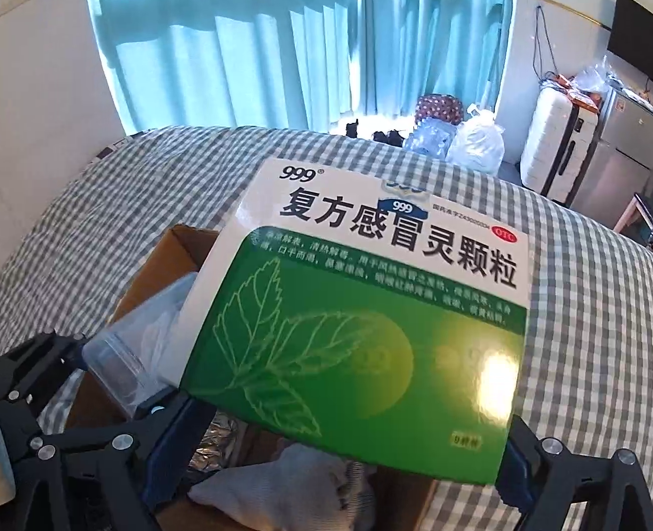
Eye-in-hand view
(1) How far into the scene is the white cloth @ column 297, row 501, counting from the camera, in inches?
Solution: Roughly 4.9 in.
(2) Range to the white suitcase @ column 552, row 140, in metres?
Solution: Roughly 1.134 m.
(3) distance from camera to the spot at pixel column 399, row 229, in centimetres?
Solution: Roughly 9.2 cm.
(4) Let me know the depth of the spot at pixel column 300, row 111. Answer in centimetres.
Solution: Roughly 129.9 cm.
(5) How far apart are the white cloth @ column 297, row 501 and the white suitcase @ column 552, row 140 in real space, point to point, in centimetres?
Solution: Roughly 169.0 cm.
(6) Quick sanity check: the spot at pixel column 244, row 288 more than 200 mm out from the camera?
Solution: No.
